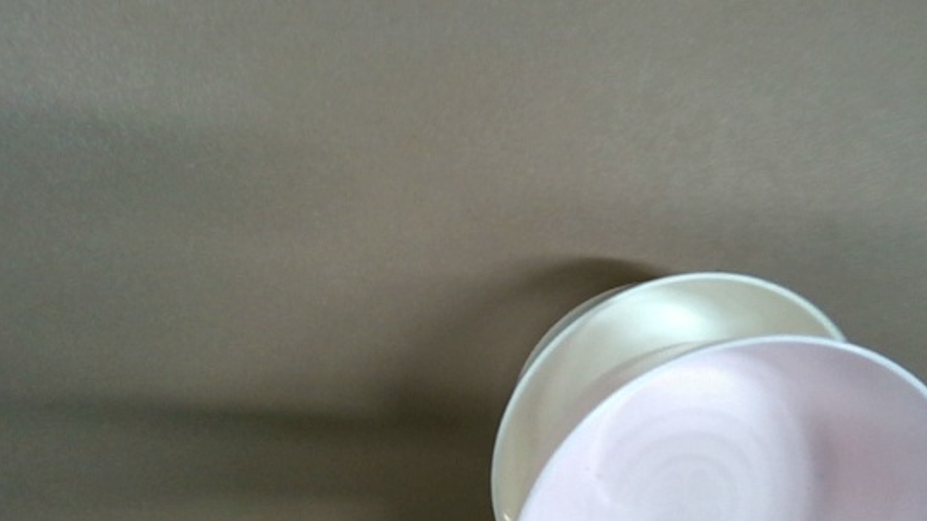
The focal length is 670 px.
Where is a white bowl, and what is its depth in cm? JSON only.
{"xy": [626, 330], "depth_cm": 20.8}
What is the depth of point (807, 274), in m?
0.233
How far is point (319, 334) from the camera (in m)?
0.208
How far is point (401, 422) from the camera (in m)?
0.220
